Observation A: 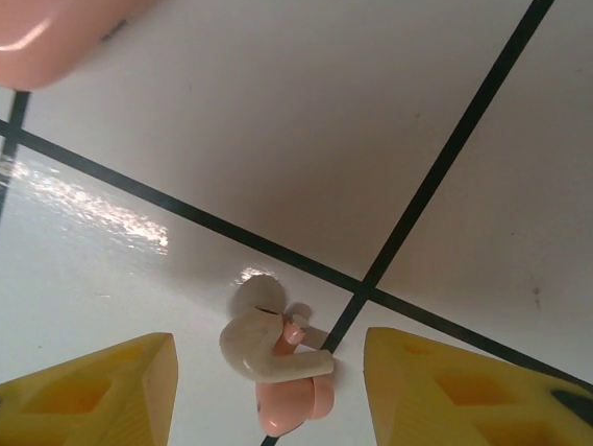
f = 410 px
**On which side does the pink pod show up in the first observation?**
Left

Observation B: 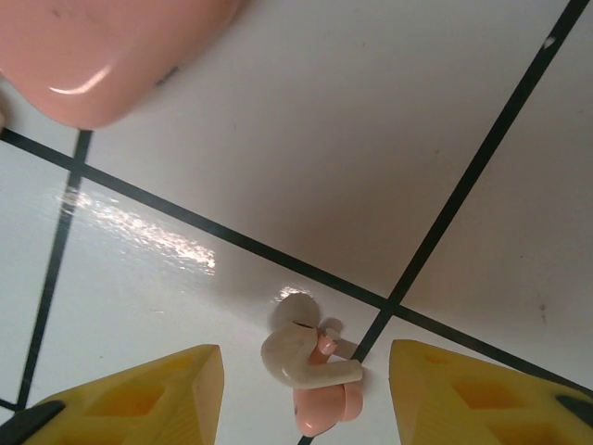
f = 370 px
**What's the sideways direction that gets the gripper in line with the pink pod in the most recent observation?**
Left

